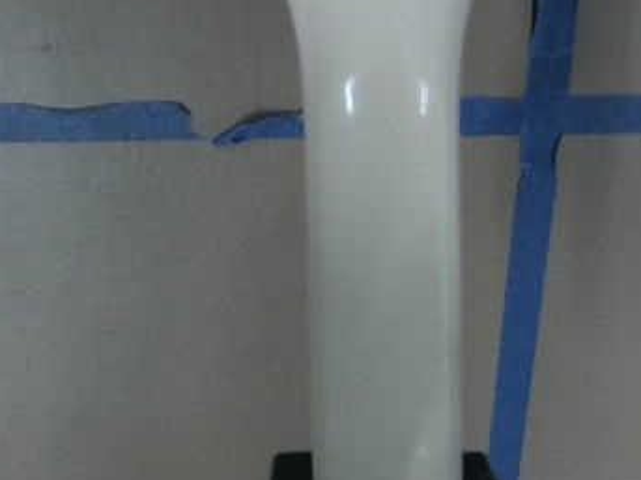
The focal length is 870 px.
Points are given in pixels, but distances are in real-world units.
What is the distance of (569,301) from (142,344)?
11.6cm

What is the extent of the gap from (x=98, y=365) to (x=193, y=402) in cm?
2.9

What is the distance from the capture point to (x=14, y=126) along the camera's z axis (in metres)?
0.206

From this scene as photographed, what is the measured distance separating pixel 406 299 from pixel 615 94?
0.336 ft

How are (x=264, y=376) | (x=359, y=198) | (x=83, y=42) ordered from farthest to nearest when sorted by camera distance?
(x=264, y=376) → (x=83, y=42) → (x=359, y=198)

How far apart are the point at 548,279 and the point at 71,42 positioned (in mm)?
133

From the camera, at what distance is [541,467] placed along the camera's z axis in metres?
0.263

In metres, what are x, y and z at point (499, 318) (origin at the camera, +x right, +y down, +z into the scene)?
(0.048, 0.021, 0.236)

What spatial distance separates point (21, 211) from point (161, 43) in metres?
0.058

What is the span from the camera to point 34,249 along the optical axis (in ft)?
0.734

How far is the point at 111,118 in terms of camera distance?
0.675ft

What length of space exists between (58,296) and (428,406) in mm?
131

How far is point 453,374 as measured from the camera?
0.135 metres

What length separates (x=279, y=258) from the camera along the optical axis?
0.226m

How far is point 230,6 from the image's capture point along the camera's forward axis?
19.2 cm

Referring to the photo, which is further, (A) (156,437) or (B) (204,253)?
(A) (156,437)

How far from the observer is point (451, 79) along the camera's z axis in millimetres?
129

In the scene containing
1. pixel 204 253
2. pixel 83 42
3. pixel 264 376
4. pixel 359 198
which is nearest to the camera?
pixel 359 198

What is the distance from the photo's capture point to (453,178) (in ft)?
0.433

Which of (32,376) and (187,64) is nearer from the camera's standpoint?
(187,64)

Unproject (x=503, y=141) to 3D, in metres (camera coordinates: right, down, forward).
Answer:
(0.044, -0.024, 0.209)

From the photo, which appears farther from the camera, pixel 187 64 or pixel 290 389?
pixel 290 389

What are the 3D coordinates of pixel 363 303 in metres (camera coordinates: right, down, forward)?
(0.006, 0.009, 0.130)
